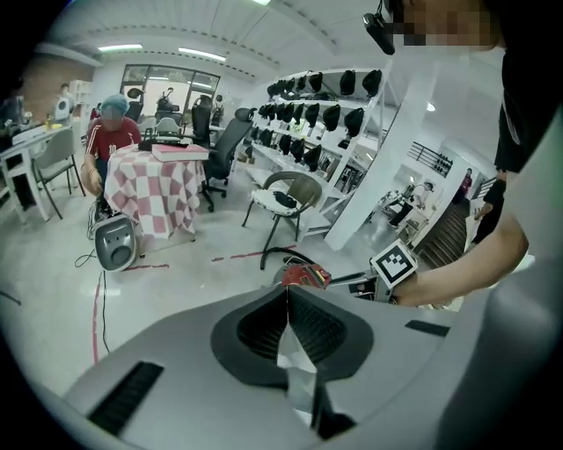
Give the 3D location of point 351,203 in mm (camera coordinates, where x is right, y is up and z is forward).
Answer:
(779, 218, 1419)

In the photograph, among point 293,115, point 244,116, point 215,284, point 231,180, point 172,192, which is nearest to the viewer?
point 172,192

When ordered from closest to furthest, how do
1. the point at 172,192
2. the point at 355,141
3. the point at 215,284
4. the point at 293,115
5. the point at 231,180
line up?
the point at 172,192 < the point at 215,284 < the point at 355,141 < the point at 293,115 < the point at 231,180

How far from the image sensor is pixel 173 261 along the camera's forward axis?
743 millimetres

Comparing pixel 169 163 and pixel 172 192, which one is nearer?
pixel 169 163

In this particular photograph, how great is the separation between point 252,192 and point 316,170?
0.752 m

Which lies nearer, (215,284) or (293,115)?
(215,284)

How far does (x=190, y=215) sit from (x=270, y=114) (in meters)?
1.958

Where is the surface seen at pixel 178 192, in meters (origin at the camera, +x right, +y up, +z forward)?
(-0.533, 0.149, 0.561)

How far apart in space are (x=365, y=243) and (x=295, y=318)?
172.1cm

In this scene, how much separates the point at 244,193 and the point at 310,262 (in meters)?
1.357

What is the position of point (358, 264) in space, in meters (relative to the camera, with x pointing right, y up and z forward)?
(0.949, -0.542, 1.509)

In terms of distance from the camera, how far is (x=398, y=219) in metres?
2.856

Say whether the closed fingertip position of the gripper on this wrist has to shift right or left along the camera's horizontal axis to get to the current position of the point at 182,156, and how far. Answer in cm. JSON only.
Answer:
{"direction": "left", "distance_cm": 48.8}

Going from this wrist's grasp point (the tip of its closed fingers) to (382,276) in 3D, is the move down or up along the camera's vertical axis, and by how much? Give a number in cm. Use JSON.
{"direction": "down", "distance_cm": 4.4}

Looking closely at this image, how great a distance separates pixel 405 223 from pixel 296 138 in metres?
3.171

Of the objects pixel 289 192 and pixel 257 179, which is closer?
pixel 289 192

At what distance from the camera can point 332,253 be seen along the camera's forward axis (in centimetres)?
154.9

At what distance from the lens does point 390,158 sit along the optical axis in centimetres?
104.4

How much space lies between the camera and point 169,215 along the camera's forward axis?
53.5cm

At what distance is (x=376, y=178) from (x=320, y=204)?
0.675 m

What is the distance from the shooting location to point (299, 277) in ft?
1.799

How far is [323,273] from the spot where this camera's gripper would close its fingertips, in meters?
0.565

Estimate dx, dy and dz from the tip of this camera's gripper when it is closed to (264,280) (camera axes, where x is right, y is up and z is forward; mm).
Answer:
(-150, -383, 825)

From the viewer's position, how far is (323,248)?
1.564 meters

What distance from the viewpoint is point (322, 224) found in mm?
1701

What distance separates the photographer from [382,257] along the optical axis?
0.208 metres
